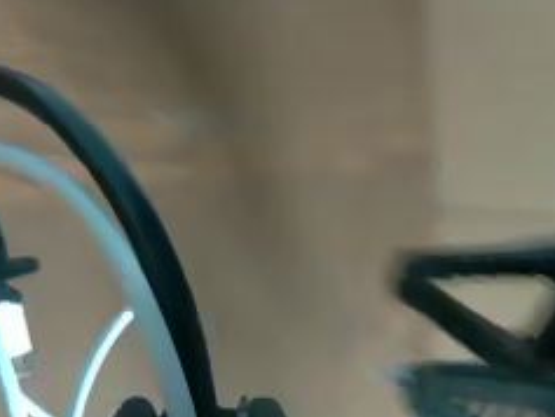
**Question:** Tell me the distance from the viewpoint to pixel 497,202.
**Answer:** 95.5 centimetres

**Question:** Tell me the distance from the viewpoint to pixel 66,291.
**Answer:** 44.8 centimetres

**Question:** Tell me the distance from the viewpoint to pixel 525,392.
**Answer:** 22.0 centimetres

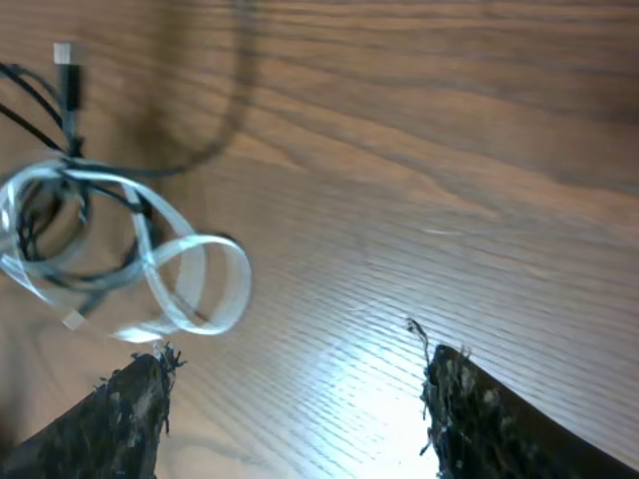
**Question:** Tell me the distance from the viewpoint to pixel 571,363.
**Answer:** 18.2 centimetres

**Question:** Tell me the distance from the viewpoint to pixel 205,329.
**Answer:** 28.6 centimetres

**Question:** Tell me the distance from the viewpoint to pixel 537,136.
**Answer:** 18.6 centimetres

